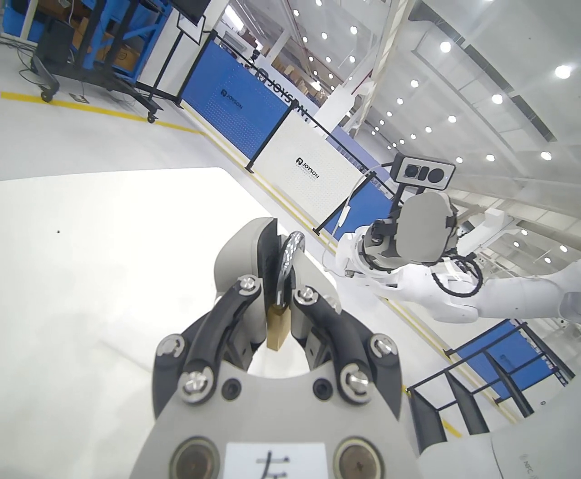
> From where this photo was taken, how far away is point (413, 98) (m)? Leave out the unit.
4.565
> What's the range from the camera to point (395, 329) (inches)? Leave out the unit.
111.7
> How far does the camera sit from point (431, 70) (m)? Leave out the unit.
3.614
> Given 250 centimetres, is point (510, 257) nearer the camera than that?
No
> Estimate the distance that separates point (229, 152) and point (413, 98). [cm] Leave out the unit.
429.8
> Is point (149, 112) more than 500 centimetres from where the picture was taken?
No
